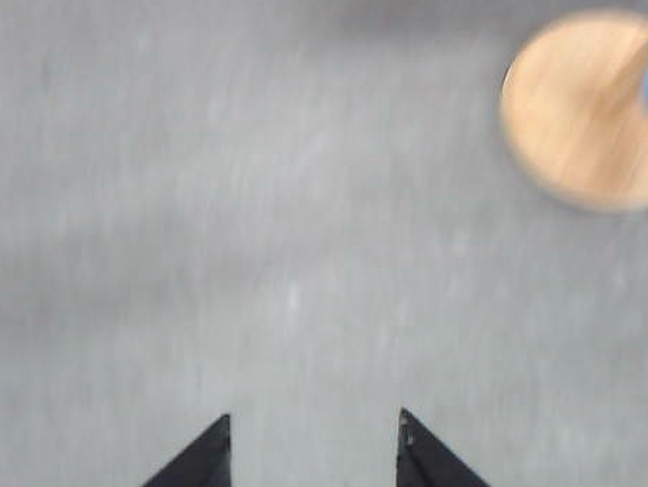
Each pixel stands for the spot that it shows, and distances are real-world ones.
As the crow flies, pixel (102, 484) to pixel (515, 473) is 27.0 cm.
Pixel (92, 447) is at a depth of 42.0 cm.
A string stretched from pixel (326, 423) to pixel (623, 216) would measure 26.1 cm.
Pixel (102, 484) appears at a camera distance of 41.3 cm.
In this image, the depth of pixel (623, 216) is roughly 47.6 cm.
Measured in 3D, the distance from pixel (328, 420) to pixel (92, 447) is 15.7 cm.
